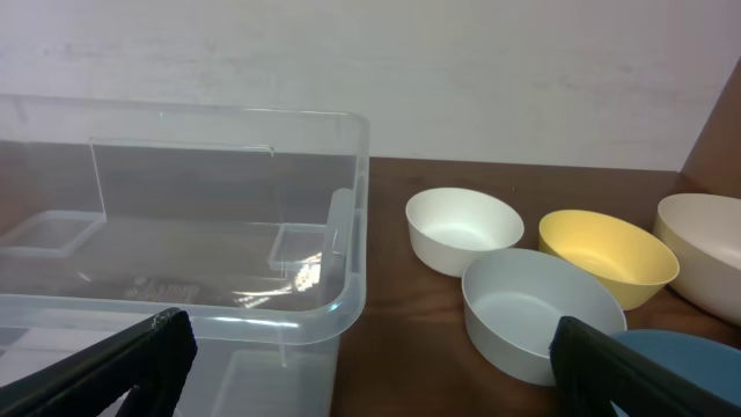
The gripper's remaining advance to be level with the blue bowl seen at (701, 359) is 9.7 cm.
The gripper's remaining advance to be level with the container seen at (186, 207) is 29.2 cm.
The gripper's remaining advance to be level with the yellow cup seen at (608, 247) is 26.7 cm.
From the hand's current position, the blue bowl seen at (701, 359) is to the right.
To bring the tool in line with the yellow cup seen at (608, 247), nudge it right.
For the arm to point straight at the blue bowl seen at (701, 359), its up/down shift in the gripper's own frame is 10.7 cm down.
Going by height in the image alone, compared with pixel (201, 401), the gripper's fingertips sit higher.
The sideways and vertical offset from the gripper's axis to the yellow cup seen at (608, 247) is 25.0 cm to the right and 12.9 cm down.
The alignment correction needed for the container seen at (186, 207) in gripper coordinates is 19.6 cm to the left and 9.7 cm down.
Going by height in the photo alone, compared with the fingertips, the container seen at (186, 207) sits higher.
